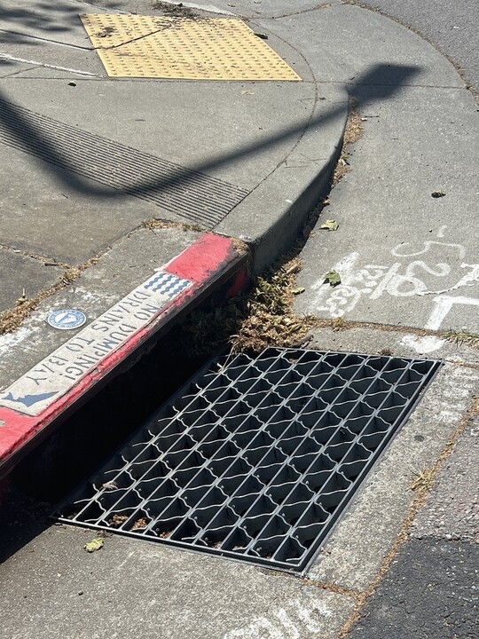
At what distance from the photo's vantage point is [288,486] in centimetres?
323

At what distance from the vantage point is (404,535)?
2.80 m

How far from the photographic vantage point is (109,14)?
767 cm

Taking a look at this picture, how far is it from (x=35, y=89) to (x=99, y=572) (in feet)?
13.2

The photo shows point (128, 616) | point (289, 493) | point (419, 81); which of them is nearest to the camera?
point (128, 616)

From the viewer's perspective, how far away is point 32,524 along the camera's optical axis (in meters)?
3.13

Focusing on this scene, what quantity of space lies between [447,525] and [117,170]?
9.77 feet

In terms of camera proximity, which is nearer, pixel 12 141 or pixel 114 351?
pixel 114 351

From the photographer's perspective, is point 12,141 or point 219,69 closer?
point 12,141

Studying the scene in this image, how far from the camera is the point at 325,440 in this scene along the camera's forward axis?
3484mm

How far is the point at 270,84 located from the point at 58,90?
153 cm

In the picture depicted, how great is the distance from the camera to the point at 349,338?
401 centimetres

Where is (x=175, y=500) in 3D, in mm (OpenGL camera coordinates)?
(-243, -682, -3213)

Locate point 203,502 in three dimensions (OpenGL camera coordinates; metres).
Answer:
(-0.14, -0.69, -3.20)

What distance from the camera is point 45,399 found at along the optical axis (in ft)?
10.7

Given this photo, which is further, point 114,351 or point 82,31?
point 82,31

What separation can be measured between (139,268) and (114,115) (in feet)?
6.27

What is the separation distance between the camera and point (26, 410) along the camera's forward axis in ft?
10.5

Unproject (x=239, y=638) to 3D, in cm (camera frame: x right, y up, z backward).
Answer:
(0, -93, -248)

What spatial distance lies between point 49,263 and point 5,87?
7.64ft

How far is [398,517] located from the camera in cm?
288

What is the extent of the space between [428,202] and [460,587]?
2.87 meters

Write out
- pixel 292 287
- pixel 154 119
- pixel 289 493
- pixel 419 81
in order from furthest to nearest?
pixel 419 81, pixel 154 119, pixel 292 287, pixel 289 493
